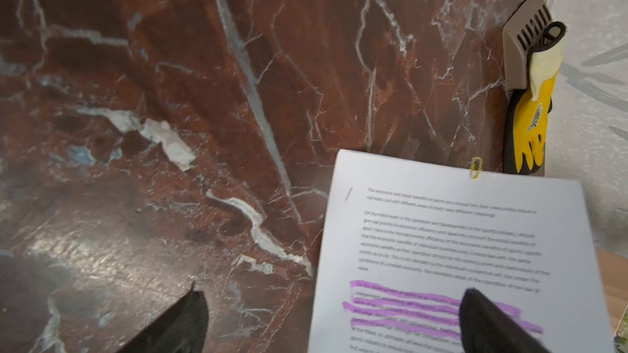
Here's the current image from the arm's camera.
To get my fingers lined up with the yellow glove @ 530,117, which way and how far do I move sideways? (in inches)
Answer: Right by 11.5 in
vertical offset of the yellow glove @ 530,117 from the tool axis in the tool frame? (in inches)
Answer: Down by 1.5 in
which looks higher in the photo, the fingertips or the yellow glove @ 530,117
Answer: The yellow glove @ 530,117
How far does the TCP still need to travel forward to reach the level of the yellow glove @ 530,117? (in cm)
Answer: 30.2 cm
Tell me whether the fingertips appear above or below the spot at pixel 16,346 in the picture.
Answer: Above
